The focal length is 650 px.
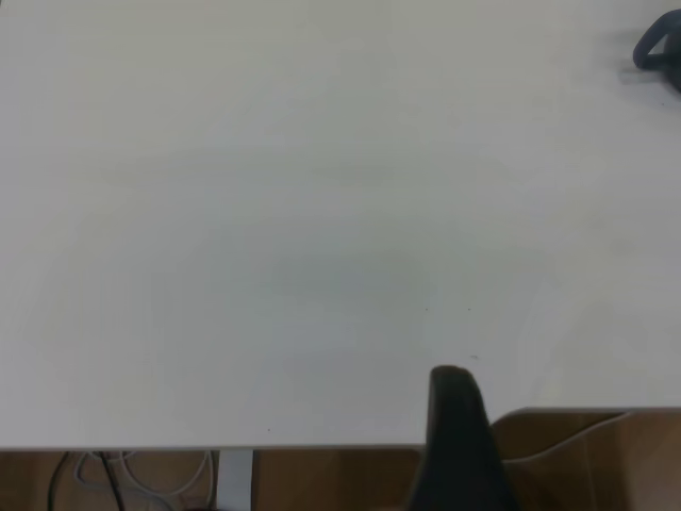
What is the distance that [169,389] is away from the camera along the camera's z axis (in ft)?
1.536

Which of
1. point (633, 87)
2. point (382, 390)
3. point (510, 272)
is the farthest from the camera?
point (633, 87)

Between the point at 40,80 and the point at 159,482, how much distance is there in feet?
2.856

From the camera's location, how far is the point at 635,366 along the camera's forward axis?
47.4 cm

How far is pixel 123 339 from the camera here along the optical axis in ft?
1.587

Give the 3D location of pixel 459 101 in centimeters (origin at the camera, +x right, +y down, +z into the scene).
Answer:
(9.7, -14.1, 57.0)

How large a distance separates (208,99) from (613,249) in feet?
1.179

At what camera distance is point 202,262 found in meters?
0.509

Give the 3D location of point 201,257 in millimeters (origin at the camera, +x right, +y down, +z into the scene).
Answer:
(-114, -5, 511)

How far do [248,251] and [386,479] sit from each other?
0.828 metres

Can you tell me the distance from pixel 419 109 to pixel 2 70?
0.370 m

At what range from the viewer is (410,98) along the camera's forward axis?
0.571 meters

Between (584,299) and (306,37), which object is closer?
(584,299)

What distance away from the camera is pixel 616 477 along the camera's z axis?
125.6 cm

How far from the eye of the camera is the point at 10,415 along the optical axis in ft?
1.513

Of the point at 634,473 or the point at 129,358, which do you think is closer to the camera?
the point at 129,358

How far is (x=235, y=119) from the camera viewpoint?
0.562m

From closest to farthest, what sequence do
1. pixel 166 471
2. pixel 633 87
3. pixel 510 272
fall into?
pixel 510 272
pixel 633 87
pixel 166 471

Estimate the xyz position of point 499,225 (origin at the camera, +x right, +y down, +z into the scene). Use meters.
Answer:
(0.121, -0.031, 0.522)

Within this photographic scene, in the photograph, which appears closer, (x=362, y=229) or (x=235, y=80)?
(x=362, y=229)

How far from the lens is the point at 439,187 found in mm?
535

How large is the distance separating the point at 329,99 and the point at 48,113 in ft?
0.790

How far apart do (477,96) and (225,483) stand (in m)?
0.909
